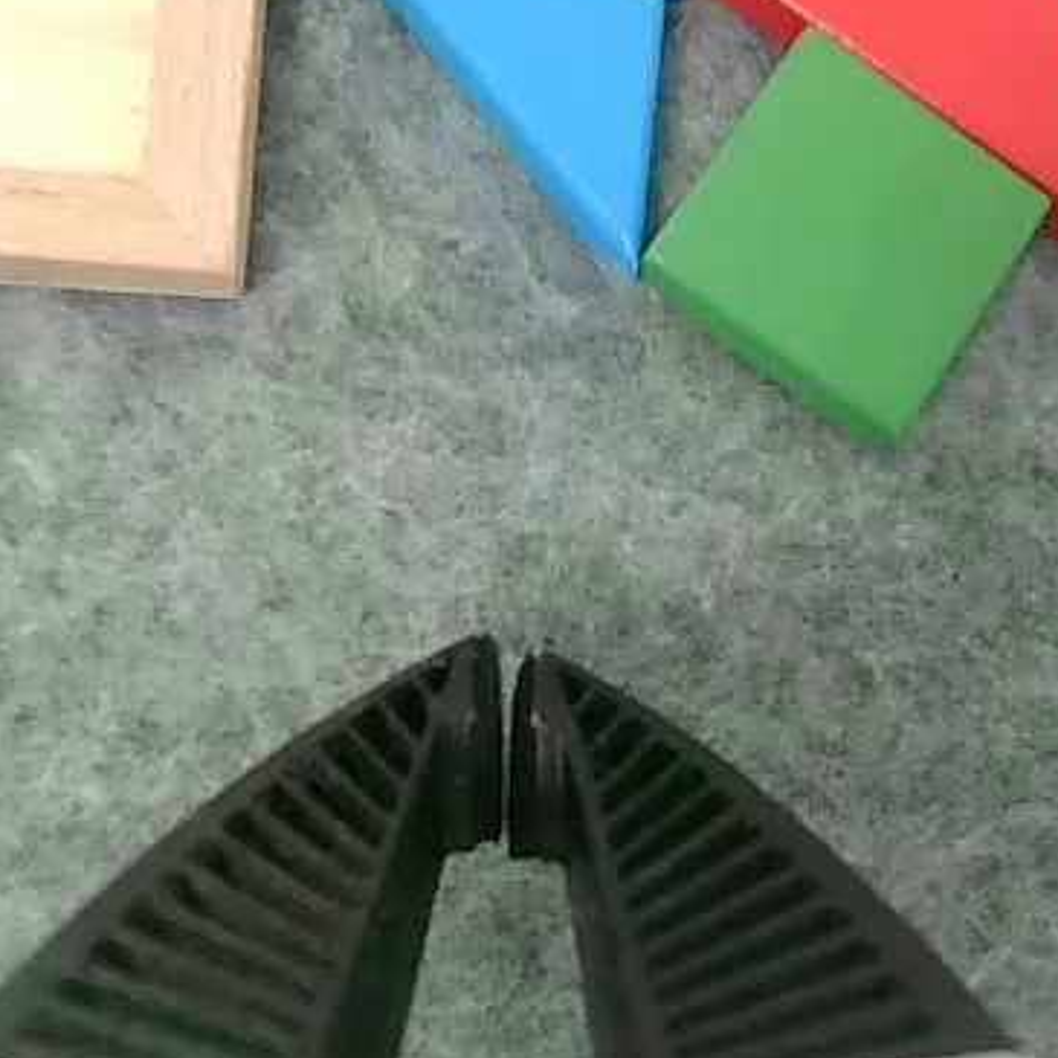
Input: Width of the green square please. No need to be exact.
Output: About 3 centimeters.
